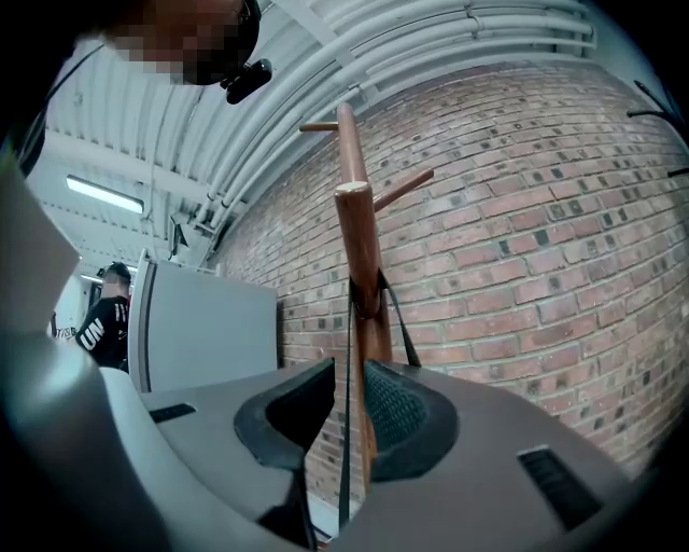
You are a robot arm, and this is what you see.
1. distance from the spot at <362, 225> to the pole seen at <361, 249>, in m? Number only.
0.015
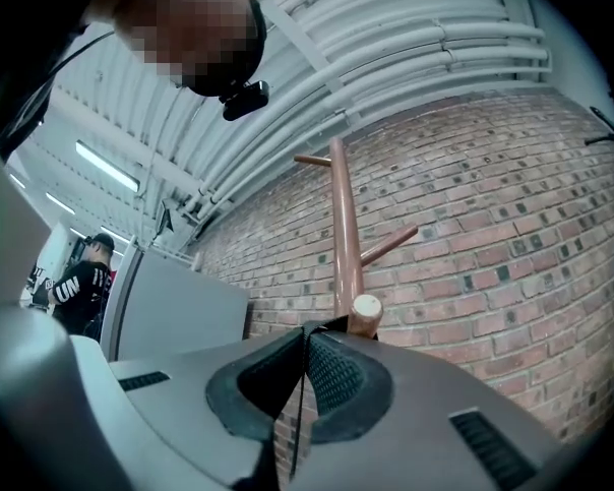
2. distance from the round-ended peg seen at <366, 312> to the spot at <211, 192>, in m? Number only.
1.924
